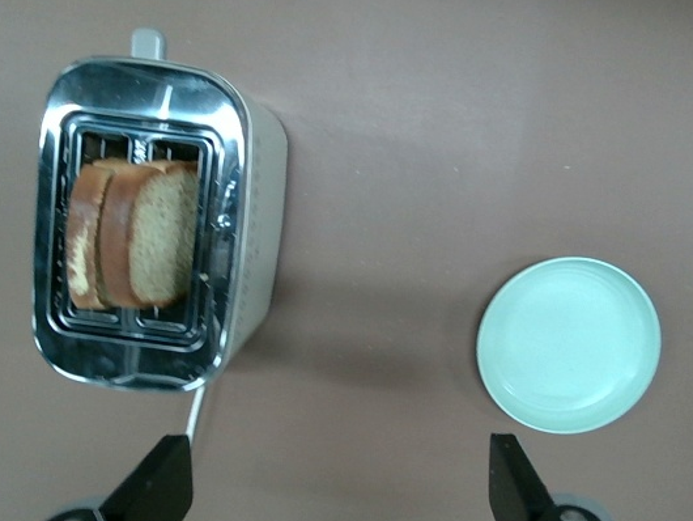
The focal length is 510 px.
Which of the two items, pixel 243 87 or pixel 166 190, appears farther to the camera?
pixel 243 87

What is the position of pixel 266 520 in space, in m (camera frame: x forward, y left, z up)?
(0.610, 0.095, -0.309)

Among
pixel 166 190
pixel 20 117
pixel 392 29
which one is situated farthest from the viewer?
pixel 20 117

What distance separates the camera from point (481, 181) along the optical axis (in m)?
0.54

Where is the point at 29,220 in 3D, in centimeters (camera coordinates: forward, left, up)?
(57.1, 34.8, 4.4)

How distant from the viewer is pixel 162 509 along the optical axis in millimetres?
134

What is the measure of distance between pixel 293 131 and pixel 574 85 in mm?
302

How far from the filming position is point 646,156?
1.719ft

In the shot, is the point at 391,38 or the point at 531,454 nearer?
the point at 391,38

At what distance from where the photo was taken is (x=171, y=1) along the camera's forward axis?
1.736ft

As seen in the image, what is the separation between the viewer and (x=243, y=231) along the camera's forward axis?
384 mm

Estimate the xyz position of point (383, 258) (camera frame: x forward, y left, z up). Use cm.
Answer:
(55.6, -4.1, 0.2)

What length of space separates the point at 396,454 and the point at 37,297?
404mm

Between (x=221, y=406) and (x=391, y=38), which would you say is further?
(x=221, y=406)

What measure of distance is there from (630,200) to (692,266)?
10.3 cm

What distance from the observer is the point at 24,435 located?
61.0cm

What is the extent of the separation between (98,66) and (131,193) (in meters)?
0.10

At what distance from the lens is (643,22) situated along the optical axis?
0.50 m

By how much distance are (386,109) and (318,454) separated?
1.306 feet

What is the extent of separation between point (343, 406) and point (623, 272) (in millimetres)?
341

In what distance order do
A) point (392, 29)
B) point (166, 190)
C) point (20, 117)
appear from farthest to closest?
point (20, 117), point (392, 29), point (166, 190)

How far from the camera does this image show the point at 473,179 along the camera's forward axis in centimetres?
53.9

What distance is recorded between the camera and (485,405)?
57.4 centimetres
